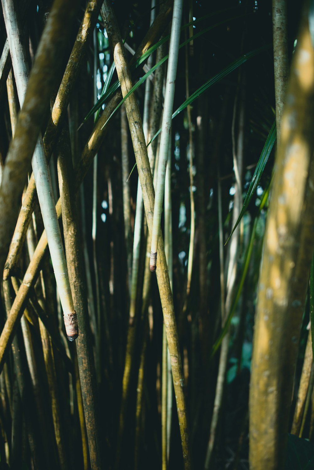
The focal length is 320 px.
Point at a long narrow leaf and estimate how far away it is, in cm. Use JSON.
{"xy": [243, 273], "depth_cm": 90.3}
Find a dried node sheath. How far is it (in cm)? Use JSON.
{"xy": [71, 325], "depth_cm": 58.1}
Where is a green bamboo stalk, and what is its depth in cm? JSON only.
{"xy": [147, 205], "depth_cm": 64.4}
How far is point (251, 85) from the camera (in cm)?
109.4
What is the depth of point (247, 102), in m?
1.106
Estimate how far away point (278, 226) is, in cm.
40.1
